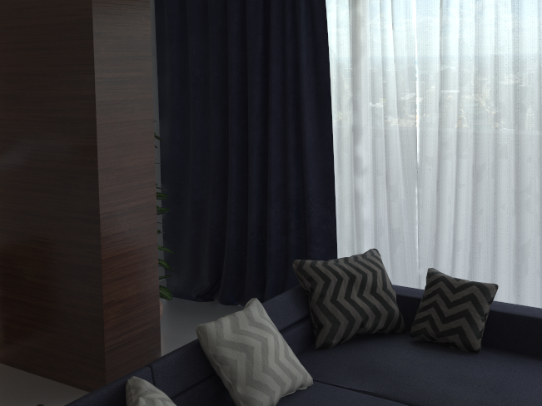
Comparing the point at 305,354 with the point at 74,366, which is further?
the point at 74,366

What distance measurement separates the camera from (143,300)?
4.50m

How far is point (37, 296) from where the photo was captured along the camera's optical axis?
179 inches

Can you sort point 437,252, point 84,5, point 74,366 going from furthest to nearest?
point 437,252, point 74,366, point 84,5

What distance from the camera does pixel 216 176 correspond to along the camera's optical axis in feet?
18.7

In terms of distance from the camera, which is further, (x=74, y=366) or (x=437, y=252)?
(x=437, y=252)

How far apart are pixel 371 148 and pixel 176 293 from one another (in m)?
2.14

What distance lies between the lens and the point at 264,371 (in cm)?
338

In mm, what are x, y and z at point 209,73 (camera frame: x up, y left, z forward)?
(996, 477, 5611)

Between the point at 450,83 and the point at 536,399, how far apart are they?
203 cm

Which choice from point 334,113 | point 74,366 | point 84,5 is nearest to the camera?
point 84,5

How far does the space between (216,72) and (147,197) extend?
4.89 feet

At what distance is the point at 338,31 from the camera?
4.98 metres

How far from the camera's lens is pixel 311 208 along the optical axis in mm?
5262

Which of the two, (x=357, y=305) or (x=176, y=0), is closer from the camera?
(x=357, y=305)

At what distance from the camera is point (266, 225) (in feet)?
18.4

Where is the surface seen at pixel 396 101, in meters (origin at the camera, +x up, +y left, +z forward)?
(0.67, -0.84, 4.83)

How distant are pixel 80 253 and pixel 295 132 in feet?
5.90

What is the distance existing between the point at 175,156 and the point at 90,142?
1.84 meters

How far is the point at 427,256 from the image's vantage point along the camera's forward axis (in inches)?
195

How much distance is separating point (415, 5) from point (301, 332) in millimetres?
2197

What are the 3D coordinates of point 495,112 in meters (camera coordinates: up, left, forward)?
(0.55, -1.39, 4.48)

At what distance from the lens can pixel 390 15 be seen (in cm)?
477
